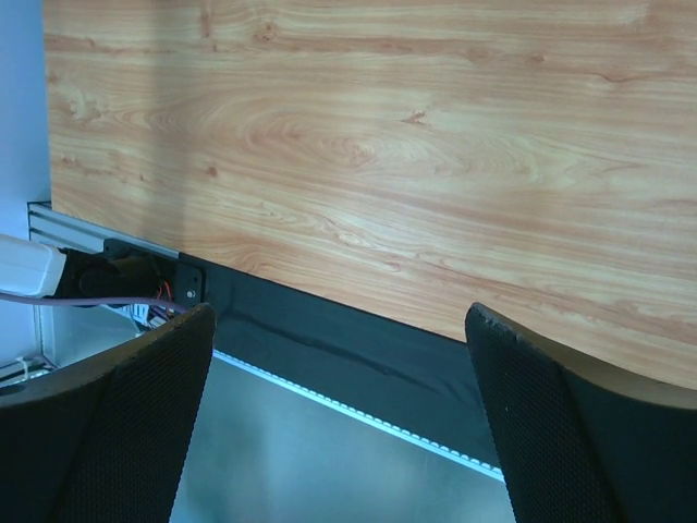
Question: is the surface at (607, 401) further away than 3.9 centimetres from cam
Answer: Yes

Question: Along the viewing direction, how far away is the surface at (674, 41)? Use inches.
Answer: 11.9

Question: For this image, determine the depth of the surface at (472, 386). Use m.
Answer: 0.417

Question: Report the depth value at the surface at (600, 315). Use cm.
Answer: 35.6

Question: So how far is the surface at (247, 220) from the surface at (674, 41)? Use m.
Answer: 0.426

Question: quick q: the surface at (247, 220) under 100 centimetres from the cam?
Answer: Yes

